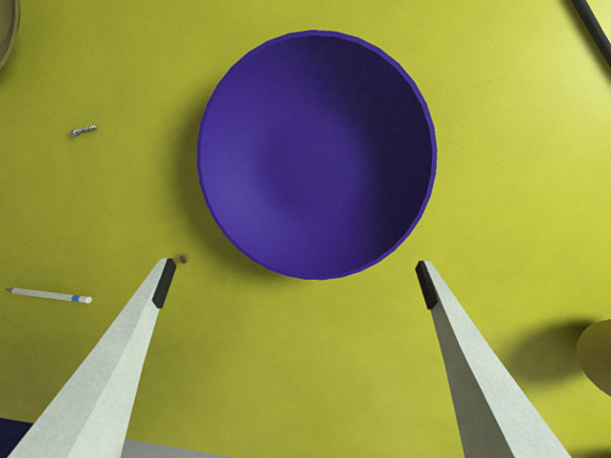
What's the camera depth reading for the nut at (181,259)? I'd estimate 281 mm.
what depth is pixel (223,342) at 299 mm.
Can you tell how far the bowl at (316,154) is from the camera? Close to 230 mm.
Pixel (532,234) and the nut at (181,259): distance? About 296 mm, straight-line.
Compute the depth of the bolt at (82,130) in camera coordinates. Somewhere near 262 mm.
Compare the depth of pixel (122,175) and the pencil at (51,295). Which is farther? That's the pencil at (51,295).
What depth would a depth sensor at the camera report for pixel (260,276)? The depth is 272 mm.
